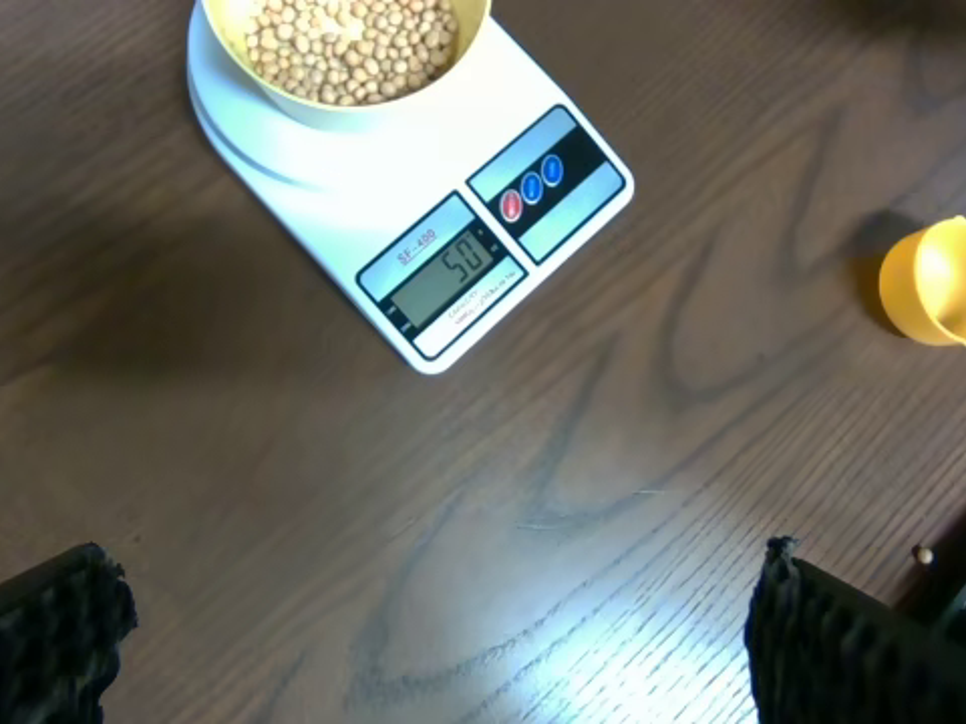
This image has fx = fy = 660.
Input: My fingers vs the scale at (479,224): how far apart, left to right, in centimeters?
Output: 1.8 cm right
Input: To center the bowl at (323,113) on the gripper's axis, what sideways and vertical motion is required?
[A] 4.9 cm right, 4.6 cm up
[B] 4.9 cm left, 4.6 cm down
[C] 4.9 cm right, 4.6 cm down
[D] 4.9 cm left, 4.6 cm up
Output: D
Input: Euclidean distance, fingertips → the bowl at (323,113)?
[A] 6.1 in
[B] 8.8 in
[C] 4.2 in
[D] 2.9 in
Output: B
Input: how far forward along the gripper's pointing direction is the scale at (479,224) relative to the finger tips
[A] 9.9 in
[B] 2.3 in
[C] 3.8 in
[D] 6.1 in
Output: A
